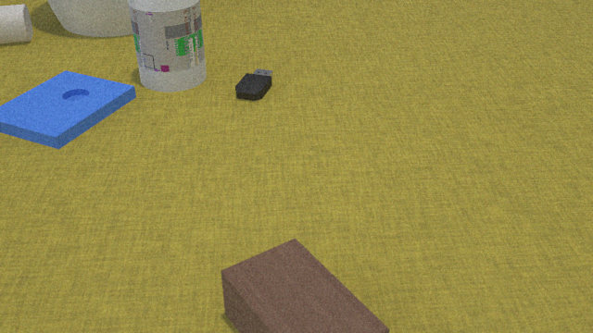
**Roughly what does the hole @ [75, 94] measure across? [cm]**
About 1.7cm

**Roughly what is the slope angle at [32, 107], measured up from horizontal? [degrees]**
About 0°

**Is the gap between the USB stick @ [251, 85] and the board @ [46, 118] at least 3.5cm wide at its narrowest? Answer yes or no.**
Yes

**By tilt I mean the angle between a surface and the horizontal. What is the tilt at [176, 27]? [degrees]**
About 90°

